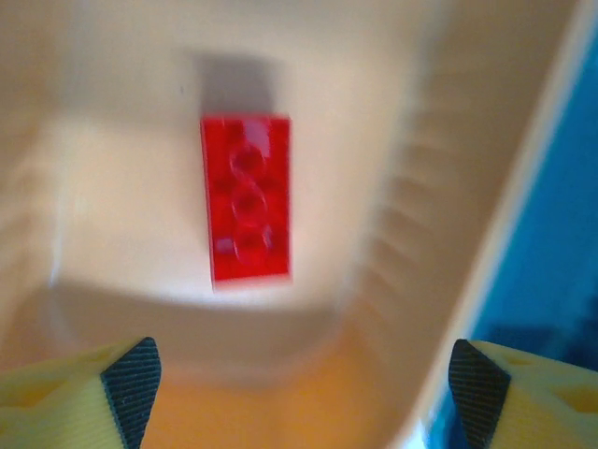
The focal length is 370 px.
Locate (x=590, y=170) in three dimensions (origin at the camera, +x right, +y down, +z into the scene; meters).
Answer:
(0.168, -0.031, 0.207)

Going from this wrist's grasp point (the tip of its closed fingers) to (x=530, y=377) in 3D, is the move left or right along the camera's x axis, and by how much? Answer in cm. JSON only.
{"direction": "right", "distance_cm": 4.3}

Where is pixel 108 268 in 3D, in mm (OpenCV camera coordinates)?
(-80, 19, 153)

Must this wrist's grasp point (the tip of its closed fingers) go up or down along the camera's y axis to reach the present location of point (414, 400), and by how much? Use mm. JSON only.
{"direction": "down", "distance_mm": 33}

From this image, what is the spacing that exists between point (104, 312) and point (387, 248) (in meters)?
0.13

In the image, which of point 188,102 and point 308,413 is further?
point 308,413

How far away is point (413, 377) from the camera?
140mm

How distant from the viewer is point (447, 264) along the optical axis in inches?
5.31

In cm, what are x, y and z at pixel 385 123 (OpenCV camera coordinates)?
(4.0, -4.6, 16.7)

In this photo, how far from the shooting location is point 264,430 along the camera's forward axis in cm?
15.5

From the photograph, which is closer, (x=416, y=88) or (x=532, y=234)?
(x=416, y=88)

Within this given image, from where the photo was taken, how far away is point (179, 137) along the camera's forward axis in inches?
5.69

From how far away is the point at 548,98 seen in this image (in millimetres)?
110

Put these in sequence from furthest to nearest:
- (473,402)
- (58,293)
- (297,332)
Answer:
(297,332)
(58,293)
(473,402)

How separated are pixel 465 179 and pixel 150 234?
0.13 meters

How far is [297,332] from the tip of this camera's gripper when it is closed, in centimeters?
9.7

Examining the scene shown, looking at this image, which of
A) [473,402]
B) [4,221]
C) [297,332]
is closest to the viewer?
[473,402]

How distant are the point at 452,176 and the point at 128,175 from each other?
0.416 feet

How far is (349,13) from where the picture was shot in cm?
14.7

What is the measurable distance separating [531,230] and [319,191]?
0.13 m

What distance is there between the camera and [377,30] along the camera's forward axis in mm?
152

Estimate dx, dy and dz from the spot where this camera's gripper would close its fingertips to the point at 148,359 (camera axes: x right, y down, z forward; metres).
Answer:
(-0.038, -0.001, -0.004)

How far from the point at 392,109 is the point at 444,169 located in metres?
0.04

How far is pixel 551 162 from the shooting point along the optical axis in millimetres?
198

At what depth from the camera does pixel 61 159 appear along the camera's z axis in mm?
135

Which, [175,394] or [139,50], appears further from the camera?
[175,394]

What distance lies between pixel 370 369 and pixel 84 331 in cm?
12.6
